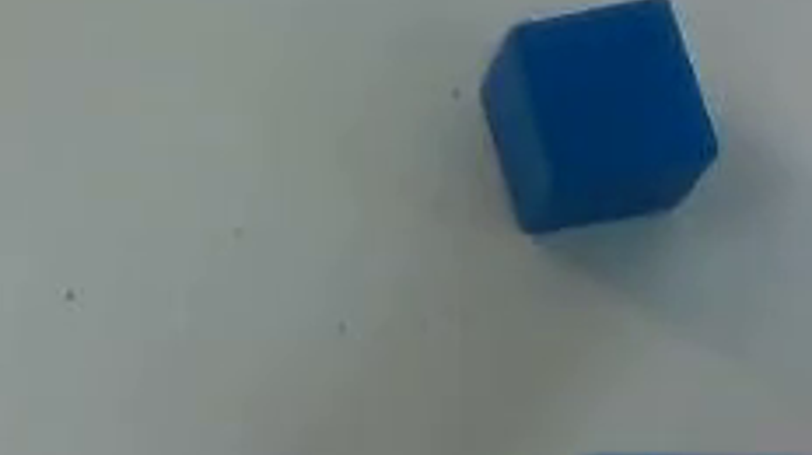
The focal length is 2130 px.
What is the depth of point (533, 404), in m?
0.369
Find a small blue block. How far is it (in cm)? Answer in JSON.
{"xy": [596, 120], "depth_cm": 35.4}
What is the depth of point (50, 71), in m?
0.383
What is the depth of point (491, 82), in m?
0.375
